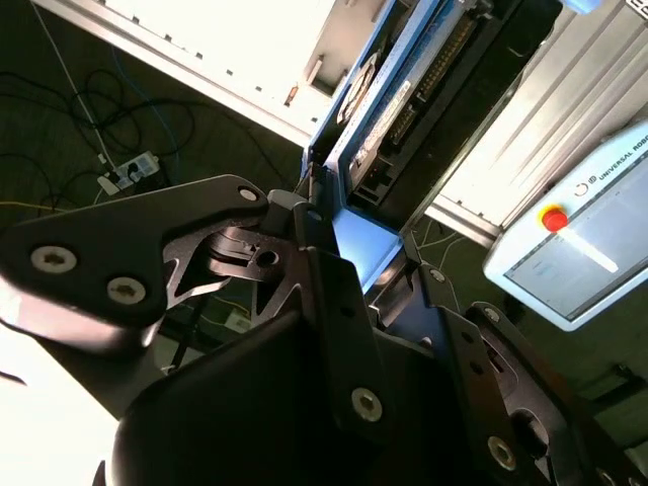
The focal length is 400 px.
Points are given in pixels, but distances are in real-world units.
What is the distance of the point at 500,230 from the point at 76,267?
0.611m

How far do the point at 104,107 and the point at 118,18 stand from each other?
0.998 m

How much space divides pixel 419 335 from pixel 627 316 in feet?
6.815

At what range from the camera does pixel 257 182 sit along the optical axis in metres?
1.439

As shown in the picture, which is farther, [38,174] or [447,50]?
[38,174]

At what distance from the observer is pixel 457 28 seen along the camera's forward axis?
0.361ft

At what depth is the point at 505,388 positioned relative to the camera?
0.109m

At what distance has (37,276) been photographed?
2.45 inches

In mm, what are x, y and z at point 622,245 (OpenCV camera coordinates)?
(430, 6, 569)

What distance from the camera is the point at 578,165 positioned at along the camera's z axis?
51.2cm

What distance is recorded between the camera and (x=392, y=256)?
131mm

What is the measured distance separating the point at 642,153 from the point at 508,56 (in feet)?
1.728

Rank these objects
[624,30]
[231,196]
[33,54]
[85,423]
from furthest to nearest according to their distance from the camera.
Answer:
[33,54]
[624,30]
[231,196]
[85,423]

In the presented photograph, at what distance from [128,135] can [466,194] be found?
3.968 feet

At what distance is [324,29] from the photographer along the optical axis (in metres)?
0.460

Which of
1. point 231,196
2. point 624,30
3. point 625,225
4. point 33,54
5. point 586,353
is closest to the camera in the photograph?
point 231,196

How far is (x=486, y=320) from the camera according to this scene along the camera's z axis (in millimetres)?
118

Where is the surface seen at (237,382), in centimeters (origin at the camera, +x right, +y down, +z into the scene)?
(-1.4, 2.3, 6.6)

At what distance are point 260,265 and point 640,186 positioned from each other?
1.988 ft

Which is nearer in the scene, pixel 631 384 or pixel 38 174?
pixel 38 174

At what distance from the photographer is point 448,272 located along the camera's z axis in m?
1.651

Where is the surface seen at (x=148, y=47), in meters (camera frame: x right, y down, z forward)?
(-0.209, -0.233, 0.476)

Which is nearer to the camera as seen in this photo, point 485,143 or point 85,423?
point 85,423
